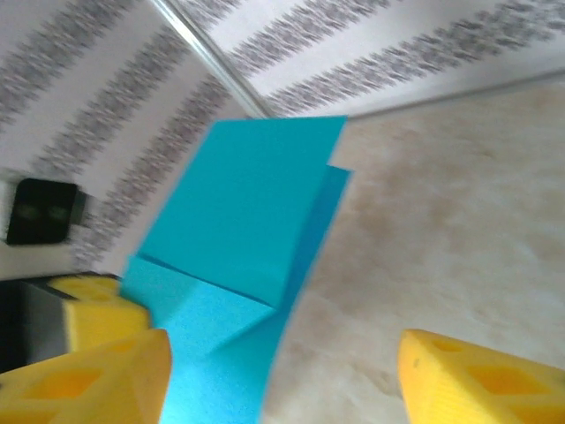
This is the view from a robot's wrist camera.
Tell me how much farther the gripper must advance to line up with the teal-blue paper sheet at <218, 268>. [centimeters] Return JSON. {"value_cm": 6.8}
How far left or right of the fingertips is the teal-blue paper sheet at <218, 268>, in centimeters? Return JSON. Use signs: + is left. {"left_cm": 3.1}
